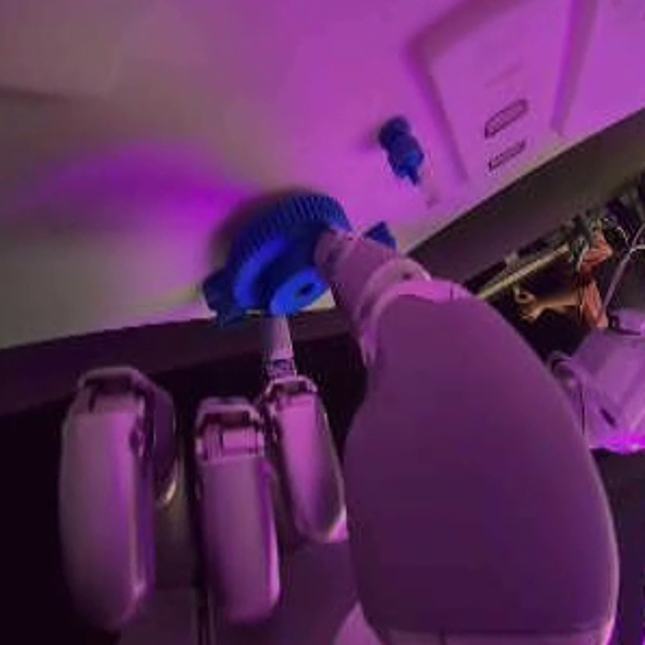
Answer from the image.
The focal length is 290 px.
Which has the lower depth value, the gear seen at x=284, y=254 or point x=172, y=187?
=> point x=172, y=187
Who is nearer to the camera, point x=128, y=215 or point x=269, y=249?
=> point x=128, y=215
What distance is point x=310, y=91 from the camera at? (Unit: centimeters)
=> 8.1
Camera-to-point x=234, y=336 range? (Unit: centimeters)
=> 27.3
